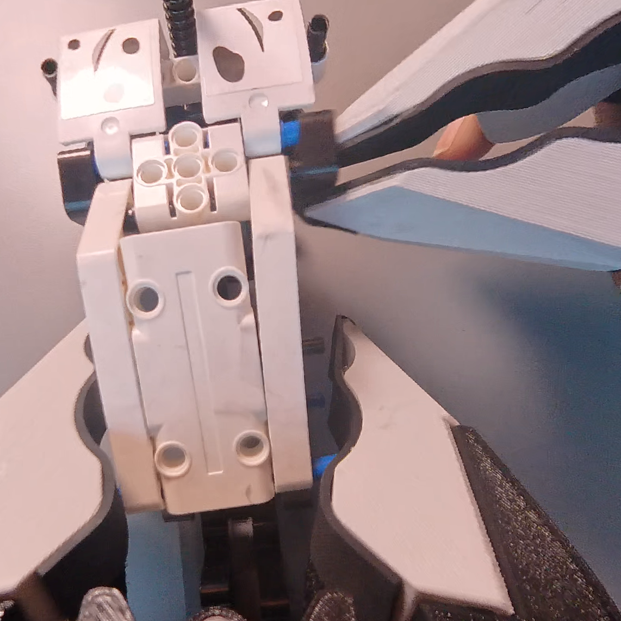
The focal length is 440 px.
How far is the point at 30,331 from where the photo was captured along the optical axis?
0.147 m

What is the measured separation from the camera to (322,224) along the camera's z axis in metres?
0.117

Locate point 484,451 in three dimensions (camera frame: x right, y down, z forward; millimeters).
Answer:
(32, 28, 90)

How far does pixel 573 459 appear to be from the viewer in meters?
0.168

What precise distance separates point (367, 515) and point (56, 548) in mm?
49

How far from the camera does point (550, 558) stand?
0.070m

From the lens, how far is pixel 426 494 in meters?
0.078

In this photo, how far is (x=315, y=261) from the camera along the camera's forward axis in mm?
174

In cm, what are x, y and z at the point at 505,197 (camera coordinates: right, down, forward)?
(3.6, -2.0, 9.7)

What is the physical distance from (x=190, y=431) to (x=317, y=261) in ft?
0.341

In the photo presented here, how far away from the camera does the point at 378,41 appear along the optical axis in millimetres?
207

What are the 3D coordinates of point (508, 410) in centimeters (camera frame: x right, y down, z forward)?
(6.8, 3.8, 17.0)

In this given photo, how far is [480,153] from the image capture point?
0.514 feet

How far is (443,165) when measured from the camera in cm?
10.0

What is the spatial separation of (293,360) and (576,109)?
0.102 metres
